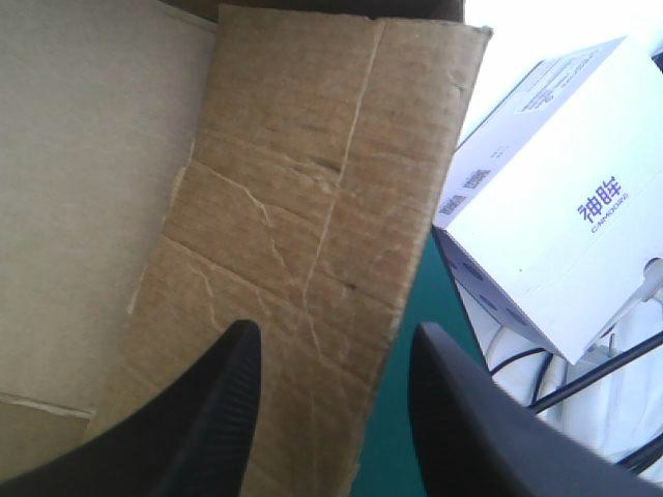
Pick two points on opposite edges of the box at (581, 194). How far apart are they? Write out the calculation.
Real size ≈ 12.1 cm
Endpoints: (490, 114), (653, 258)
Size in the image = √((653 − 490)² + (258 − 114)²) = 217 px
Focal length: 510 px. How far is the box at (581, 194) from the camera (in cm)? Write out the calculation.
Depth = focal length × real size / size in the image = 510 × 12.1 / 217 = 28.4 cm
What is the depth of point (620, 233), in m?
0.270
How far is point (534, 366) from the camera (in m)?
0.354
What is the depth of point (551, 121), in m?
0.255
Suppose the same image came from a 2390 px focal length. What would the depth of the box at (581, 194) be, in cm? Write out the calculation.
Depth = focal length × real size / size in the image = 2390 × 12.1 / 217 = 133.3 cm
